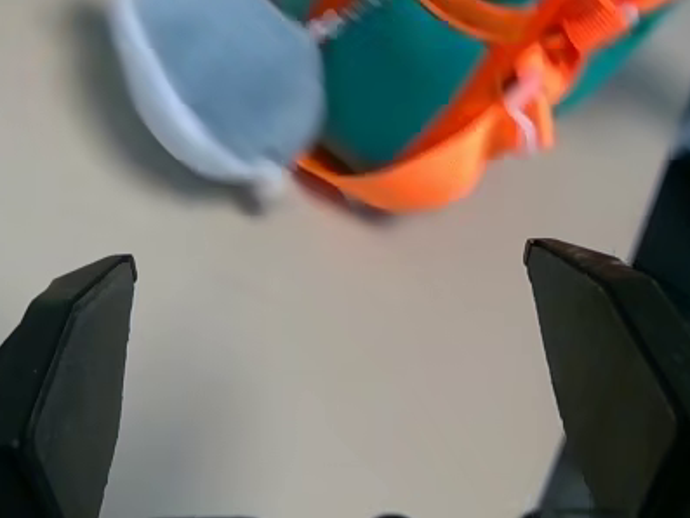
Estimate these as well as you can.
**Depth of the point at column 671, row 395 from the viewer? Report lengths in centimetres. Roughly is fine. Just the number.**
8

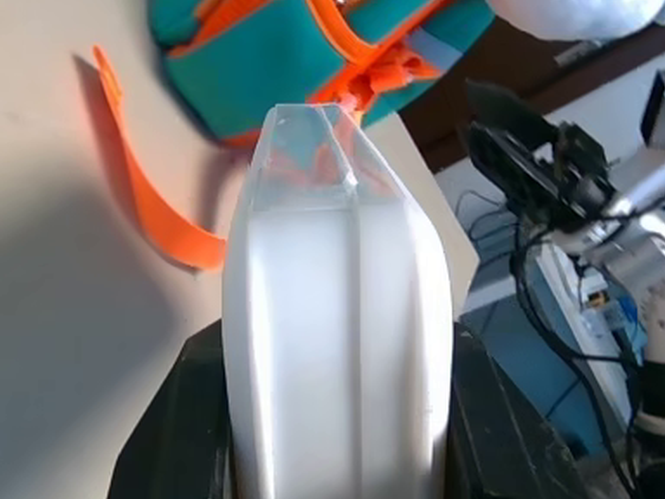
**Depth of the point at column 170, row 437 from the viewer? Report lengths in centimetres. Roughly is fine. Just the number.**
8

